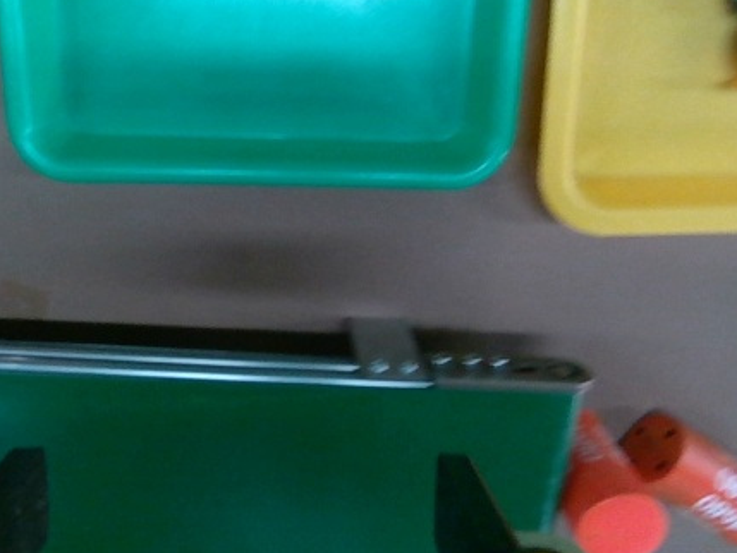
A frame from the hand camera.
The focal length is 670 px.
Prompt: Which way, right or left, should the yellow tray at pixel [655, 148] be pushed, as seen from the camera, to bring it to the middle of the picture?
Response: Left.

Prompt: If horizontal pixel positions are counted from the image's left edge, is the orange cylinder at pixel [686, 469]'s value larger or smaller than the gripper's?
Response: Larger.

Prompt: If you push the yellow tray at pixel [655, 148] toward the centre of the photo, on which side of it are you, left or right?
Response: Right.

